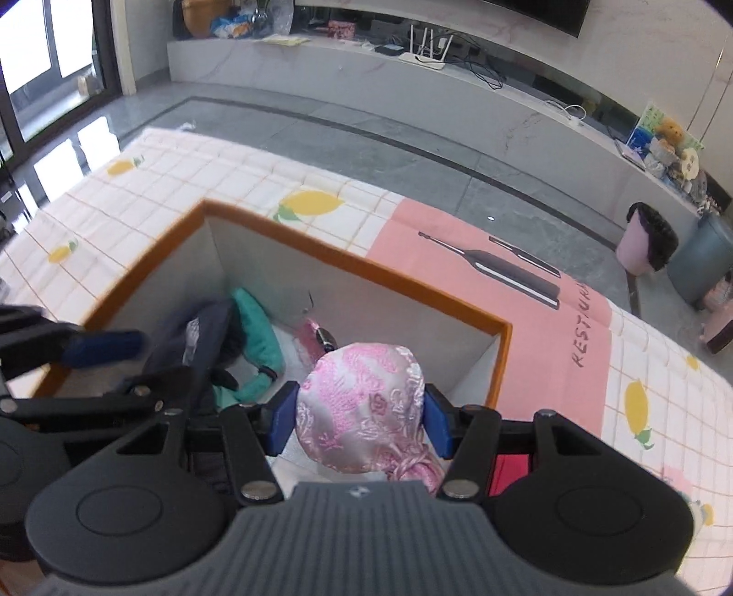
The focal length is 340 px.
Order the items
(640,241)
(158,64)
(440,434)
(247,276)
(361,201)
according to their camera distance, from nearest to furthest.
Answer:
(440,434), (247,276), (361,201), (640,241), (158,64)

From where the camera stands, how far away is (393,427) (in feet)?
0.375

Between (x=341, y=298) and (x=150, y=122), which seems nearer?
(x=341, y=298)

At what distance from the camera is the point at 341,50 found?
4.005 feet

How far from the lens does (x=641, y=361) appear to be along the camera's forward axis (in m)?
0.303

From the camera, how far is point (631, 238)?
97.3cm

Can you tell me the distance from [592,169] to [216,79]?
2.026 meters

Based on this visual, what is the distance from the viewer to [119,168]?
1.309ft

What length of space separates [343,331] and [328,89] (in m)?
1.571

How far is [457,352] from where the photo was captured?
0.211 metres

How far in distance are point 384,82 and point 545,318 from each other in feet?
4.560

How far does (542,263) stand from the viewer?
363 mm

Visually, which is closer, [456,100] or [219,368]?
[219,368]

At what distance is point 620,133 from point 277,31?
183.1 cm

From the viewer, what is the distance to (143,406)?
0.109 meters

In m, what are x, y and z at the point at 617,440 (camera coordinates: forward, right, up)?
(0.253, 0.257, -0.132)

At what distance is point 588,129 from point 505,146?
1.346 ft

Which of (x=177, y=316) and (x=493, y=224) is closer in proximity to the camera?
(x=177, y=316)

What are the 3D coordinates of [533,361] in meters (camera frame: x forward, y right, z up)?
(0.291, 0.162, -0.050)

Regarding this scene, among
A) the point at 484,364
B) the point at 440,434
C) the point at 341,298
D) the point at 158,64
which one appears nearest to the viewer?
the point at 440,434

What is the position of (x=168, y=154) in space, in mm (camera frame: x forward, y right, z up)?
(417, -288, 230)

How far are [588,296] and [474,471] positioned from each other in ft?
1.234

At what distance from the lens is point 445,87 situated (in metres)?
1.185
